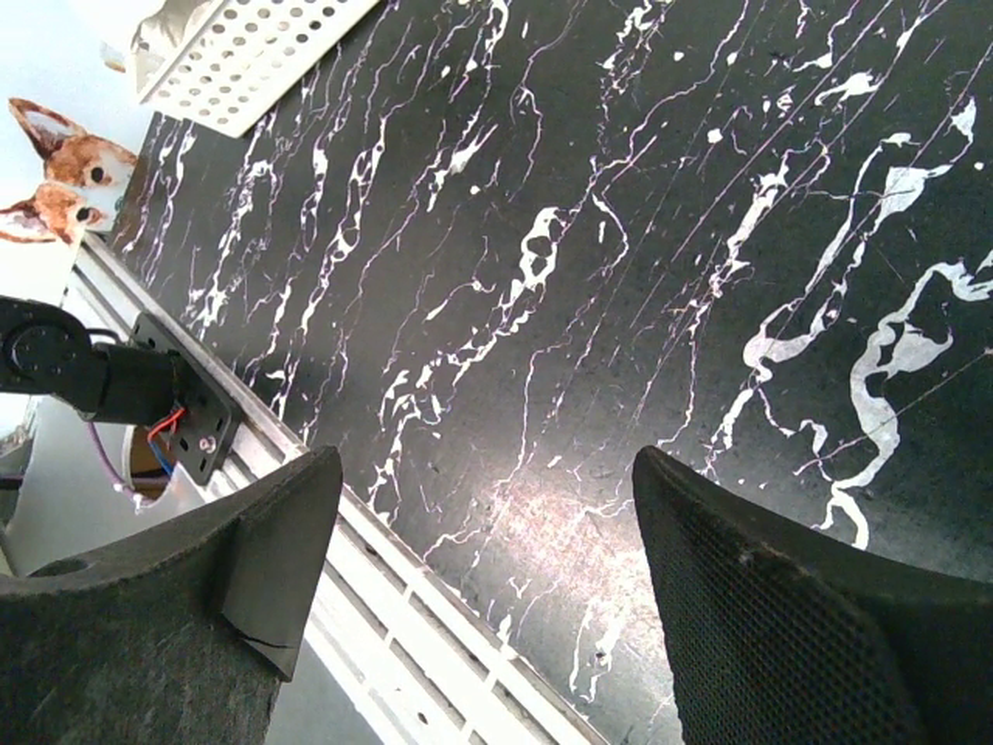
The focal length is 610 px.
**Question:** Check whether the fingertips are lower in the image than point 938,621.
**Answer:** no

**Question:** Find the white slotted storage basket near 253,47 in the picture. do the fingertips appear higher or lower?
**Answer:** lower

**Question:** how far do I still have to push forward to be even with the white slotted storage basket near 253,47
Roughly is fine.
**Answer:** 15 inches

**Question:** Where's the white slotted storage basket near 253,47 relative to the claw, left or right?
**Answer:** left

